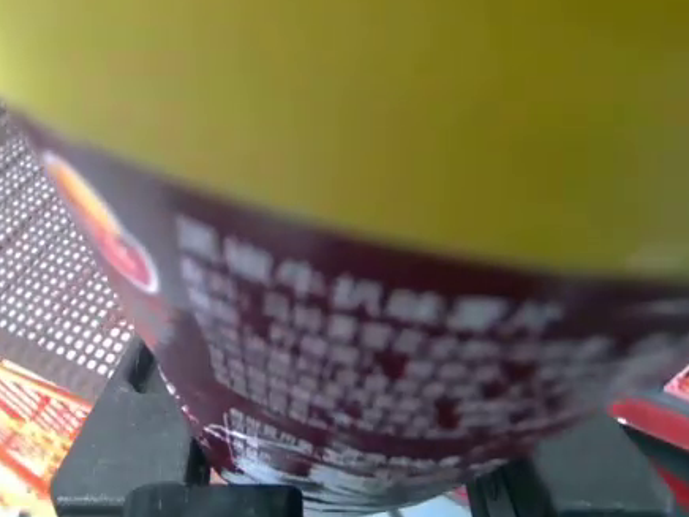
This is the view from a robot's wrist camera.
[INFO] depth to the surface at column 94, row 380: 37 centimeters
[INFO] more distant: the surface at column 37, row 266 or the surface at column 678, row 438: the surface at column 678, row 438
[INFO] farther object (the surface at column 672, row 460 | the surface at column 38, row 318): the surface at column 672, row 460
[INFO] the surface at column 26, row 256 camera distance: 46 centimeters
